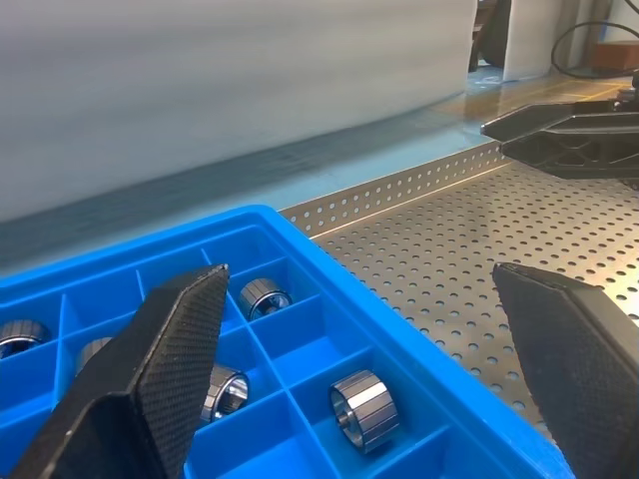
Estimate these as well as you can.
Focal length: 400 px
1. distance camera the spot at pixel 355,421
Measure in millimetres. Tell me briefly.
About 179 mm.
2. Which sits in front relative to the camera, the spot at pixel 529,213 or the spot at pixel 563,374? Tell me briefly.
The spot at pixel 563,374 is the nearer one.
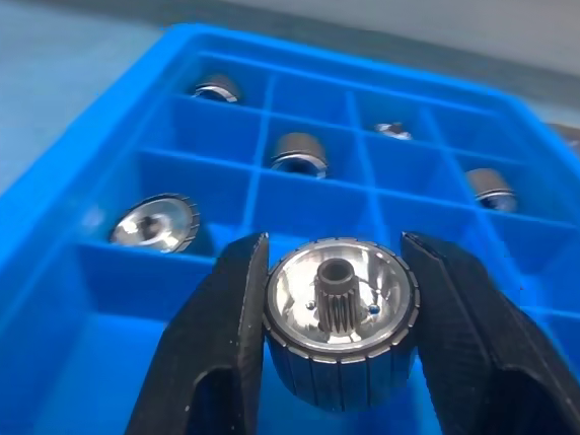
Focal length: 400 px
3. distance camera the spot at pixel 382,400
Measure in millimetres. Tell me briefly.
About 91 mm.
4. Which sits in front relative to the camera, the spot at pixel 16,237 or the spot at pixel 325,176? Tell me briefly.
The spot at pixel 16,237 is the nearer one.
